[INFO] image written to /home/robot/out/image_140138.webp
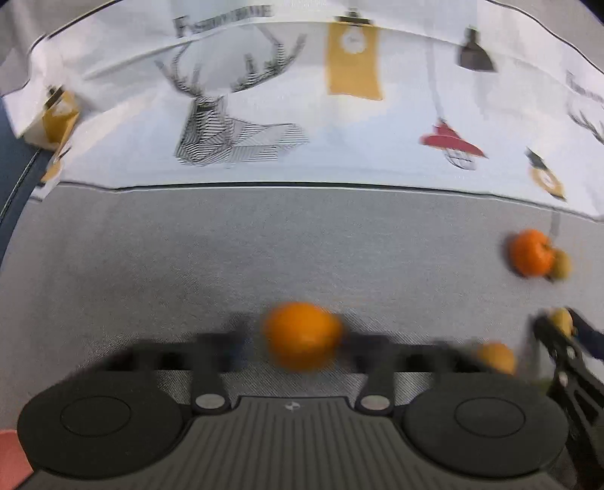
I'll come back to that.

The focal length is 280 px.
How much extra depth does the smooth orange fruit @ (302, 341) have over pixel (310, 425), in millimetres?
Approx. 70 mm.
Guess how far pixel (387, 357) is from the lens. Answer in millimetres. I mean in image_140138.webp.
Approx. 81 mm.
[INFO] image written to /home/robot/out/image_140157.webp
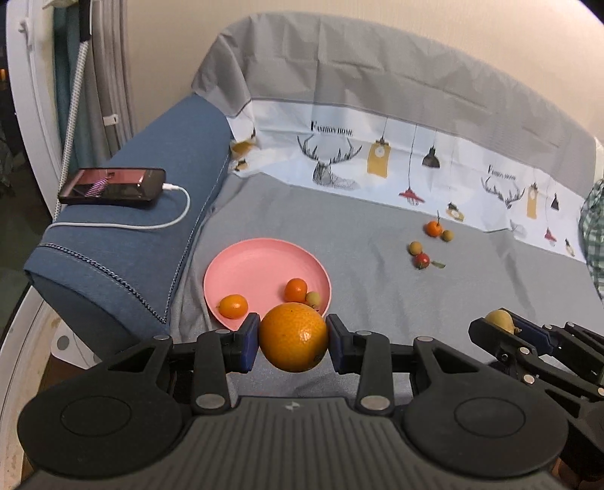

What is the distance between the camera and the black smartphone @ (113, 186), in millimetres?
Approx. 326 mm.
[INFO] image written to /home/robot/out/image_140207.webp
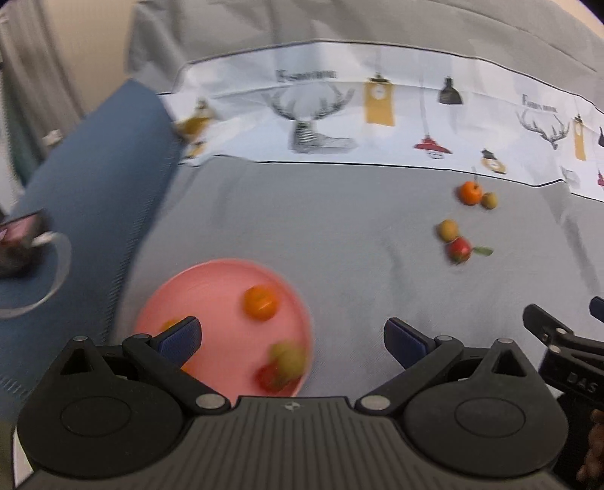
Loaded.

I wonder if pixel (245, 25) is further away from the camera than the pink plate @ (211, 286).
Yes.
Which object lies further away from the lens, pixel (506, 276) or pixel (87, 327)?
Pixel (506, 276).
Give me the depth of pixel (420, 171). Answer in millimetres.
Approx. 440 mm.
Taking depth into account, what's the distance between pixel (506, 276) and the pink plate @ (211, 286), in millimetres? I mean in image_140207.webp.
Approx. 396 mm.
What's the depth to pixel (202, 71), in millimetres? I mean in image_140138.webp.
Approx. 269 mm.
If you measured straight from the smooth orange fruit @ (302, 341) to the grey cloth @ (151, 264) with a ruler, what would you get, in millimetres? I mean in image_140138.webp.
Approx. 126 mm.
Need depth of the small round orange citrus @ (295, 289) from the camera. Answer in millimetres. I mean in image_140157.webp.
Approx. 424 mm.
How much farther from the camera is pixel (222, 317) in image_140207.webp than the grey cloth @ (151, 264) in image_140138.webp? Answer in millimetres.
122 mm.
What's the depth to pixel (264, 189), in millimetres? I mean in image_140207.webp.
Approx. 436 mm.
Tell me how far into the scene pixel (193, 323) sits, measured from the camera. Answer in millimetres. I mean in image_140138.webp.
Approx. 163 mm.
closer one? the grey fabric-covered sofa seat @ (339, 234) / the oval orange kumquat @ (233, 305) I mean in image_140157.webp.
The oval orange kumquat.
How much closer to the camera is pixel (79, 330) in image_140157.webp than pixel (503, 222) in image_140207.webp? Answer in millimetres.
64 mm.
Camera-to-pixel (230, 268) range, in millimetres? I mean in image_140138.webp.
Approx. 181 mm.
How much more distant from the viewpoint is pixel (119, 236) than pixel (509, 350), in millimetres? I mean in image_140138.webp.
Approx. 68 mm.
